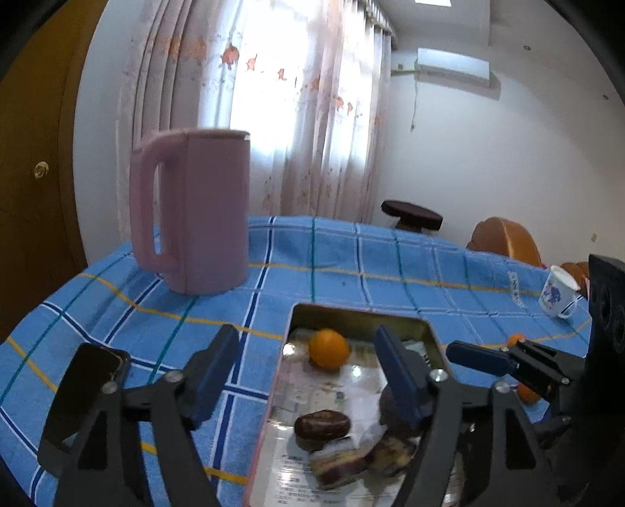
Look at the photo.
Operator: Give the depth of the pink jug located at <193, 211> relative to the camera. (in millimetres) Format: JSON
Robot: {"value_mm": 254}
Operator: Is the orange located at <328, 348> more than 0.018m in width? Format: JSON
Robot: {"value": true}
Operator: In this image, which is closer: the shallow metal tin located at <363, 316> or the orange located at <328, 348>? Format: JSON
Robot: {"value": "orange"}
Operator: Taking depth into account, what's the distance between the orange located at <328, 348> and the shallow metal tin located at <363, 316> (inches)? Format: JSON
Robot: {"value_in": 2.2}
